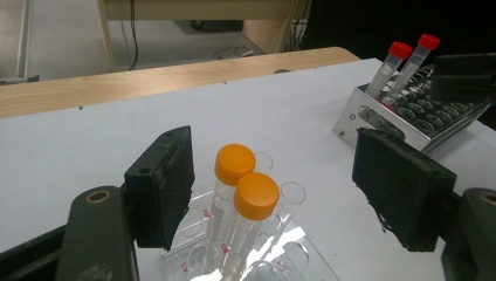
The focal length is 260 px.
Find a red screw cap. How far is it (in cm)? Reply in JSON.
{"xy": [400, 49], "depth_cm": 27.4}
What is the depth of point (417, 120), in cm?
28.3
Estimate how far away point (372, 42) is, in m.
1.20
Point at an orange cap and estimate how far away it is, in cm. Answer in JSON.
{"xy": [255, 199], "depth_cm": 11.5}
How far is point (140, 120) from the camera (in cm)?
31.1
